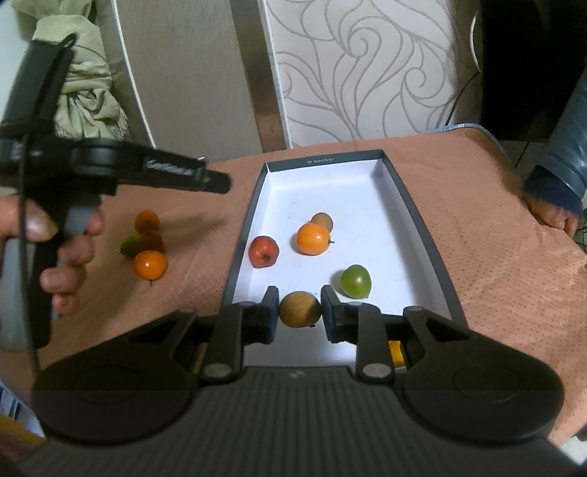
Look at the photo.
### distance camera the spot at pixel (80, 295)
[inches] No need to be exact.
Approx. 11 inches.

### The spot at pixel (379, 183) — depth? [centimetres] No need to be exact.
Approx. 37 centimetres.

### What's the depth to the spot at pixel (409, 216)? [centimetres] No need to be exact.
Approx. 27 centimetres.

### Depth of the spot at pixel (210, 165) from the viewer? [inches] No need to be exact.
Approx. 21 inches.

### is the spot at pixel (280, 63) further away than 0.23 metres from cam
Yes.

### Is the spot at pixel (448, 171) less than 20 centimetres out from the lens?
No.

